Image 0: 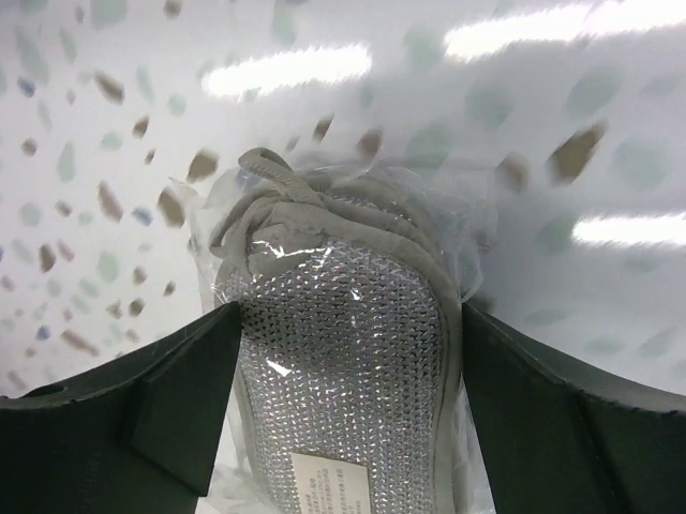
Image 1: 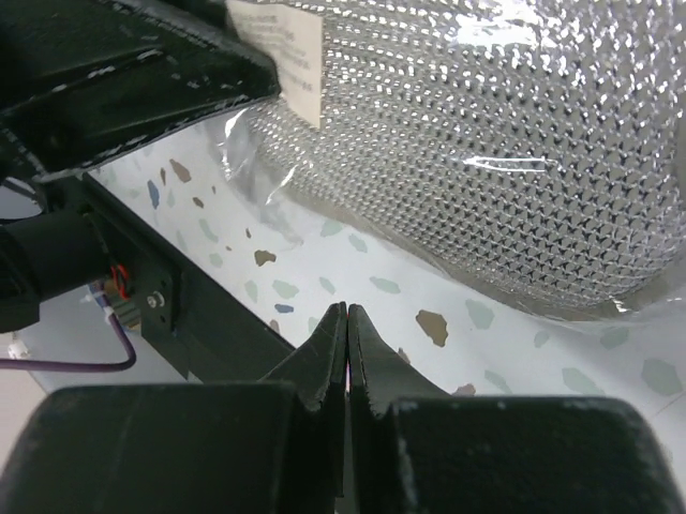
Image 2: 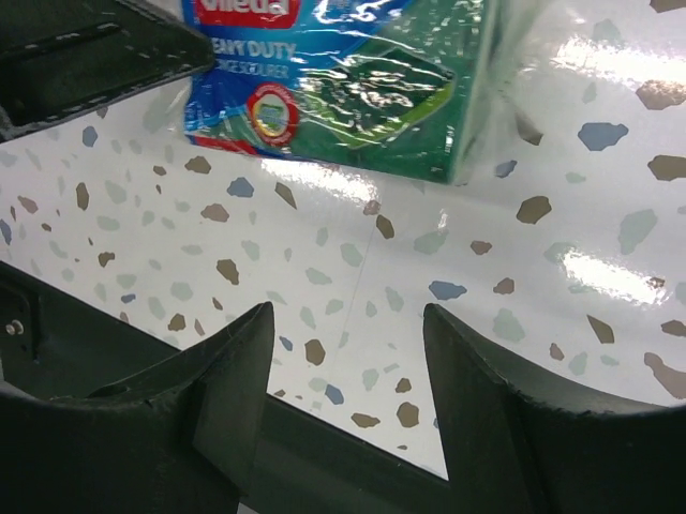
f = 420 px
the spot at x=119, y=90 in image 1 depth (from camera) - 0.127 m
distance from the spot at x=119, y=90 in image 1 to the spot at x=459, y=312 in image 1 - 0.152 m
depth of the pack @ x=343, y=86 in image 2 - 0.154 m
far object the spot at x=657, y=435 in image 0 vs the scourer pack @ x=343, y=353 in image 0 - the scourer pack @ x=343, y=353 in image 0
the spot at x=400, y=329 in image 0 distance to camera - 0.129 m
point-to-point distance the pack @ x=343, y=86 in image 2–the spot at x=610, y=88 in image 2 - 0.115 m
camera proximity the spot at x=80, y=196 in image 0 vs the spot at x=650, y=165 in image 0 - the spot at x=650, y=165 in image 0
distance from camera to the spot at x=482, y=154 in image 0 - 0.151 m
